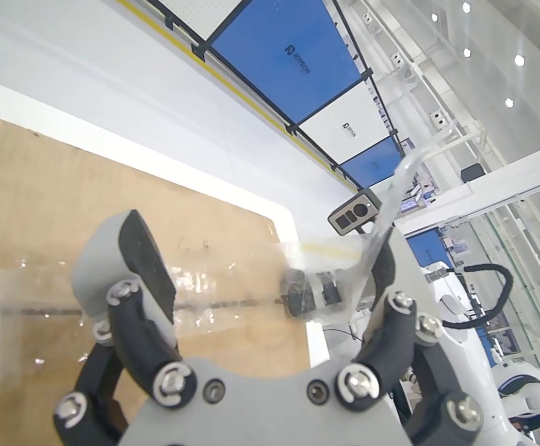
Which one is closer up, the spot at pixel (80, 3) or the box at (59, 193)?
box at (59, 193)

From where the camera is, is the spot at pixel (98, 380) the more distant one compared to the spot at pixel (419, 46)?
no

how about the spot at pixel (263, 87), is it farther than 6 feet from the camera
yes

the spot at pixel (157, 84) vs the spot at pixel (375, 163), which is further away
spot at pixel (375, 163)

